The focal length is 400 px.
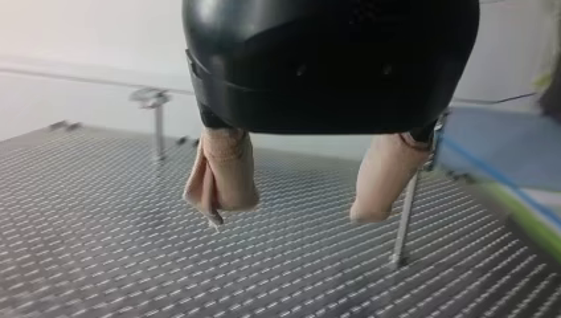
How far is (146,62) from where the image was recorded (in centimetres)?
141.1

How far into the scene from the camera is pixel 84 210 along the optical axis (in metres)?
0.461

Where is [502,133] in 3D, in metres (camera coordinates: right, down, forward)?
(0.581, -0.103, 1.081)

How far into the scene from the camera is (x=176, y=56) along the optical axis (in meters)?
1.406

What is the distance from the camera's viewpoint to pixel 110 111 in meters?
1.234

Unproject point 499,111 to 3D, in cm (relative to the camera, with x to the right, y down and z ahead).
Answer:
(68.8, -19.1, 129.7)

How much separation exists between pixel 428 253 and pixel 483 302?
89mm

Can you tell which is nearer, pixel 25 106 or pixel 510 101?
pixel 25 106

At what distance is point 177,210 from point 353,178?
0.322 metres

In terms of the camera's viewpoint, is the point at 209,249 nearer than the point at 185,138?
Yes

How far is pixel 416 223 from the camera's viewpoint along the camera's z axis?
0.535m

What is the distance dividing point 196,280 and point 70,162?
36.2cm

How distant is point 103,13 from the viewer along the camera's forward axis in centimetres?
136.2

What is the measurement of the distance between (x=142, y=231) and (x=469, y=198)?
0.509 meters

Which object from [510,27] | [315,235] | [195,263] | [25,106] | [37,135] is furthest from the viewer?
[510,27]

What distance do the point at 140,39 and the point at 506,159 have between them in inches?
46.59

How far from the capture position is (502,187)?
74.2cm

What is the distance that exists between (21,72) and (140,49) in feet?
1.209

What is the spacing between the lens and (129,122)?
124.5 cm

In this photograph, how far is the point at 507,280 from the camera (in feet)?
1.370

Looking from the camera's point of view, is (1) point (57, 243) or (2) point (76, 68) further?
(2) point (76, 68)

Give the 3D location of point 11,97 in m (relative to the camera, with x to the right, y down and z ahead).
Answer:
(-0.836, -0.226, 1.228)

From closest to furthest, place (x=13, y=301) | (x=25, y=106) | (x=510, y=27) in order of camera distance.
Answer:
1. (x=13, y=301)
2. (x=25, y=106)
3. (x=510, y=27)
